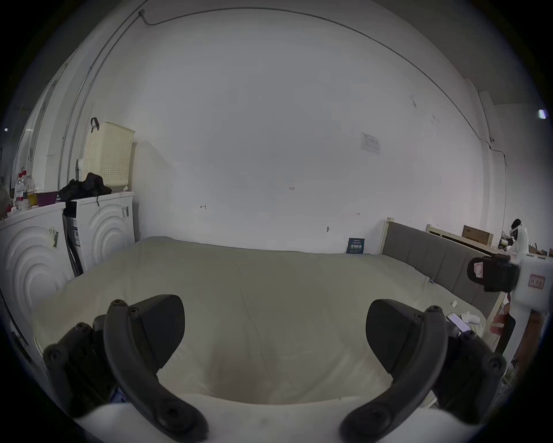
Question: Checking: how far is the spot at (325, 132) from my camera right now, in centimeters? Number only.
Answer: 113.3

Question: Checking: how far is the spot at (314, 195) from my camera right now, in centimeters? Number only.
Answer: 122.1

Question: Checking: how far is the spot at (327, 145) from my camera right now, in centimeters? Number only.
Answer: 115.7

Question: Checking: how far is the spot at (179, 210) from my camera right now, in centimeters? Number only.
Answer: 111.9

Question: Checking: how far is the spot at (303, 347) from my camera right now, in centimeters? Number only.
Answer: 38.6

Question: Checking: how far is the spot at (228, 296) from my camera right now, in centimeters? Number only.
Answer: 58.6

